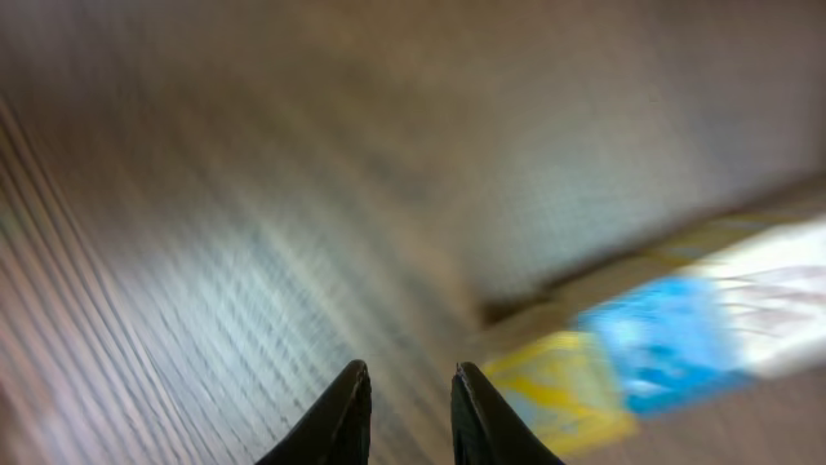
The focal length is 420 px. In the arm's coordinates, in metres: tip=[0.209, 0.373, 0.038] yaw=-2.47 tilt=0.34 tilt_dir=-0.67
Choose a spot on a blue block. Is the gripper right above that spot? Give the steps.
Blue block: at (658, 328)
Where the gripper would land: (420, 320)
Offset right in the picture ≈ 0.062 m
Offset up in the picture ≈ 0.010 m
Picture right, in the arm's axes = (cos(yaw), sin(yaw)) = (cos(-2.47), sin(-2.47)) = (-0.783, -0.622)
Picture up, in the arm's axes = (-sin(yaw), cos(yaw)) = (0.622, -0.783)
Move = offset right * picture right + offset up * picture up = 0.062 * (-0.783, -0.622) + 0.010 * (0.622, -0.783) = (-0.042, -0.046) m
Goal = tip + move = (0.209, 0.373) + (-0.042, -0.046) = (0.167, 0.327) m
Distance to move = sqrt((-0.042)^2 + (-0.046)^2) = 0.062 m
Lined up (within 0.02 m)? 0.062 >= 0.02, so no
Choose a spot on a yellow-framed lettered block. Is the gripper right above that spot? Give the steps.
Yellow-framed lettered block: at (551, 379)
Where the gripper would land: (420, 320)
Offset right in the picture ≈ 0.035 m
Offset up in the picture ≈ -0.005 m
Picture right, in the arm's axes = (cos(yaw), sin(yaw)) = (cos(-2.47), sin(-2.47)) = (-0.783, -0.622)
Picture up, in the arm's axes = (-sin(yaw), cos(yaw)) = (0.622, -0.783)
Move = offset right * picture right + offset up * picture up = 0.035 * (-0.783, -0.622) + (-0.005) * (0.622, -0.783) = (-0.031, -0.018) m
Goal = tip + move = (0.209, 0.373) + (-0.031, -0.018) = (0.178, 0.355) m
Distance to move = sqrt((-0.031)^2 + (-0.018)^2) = 0.036 m
Lined up (within 0.02 m)? 0.036 >= 0.02, so no
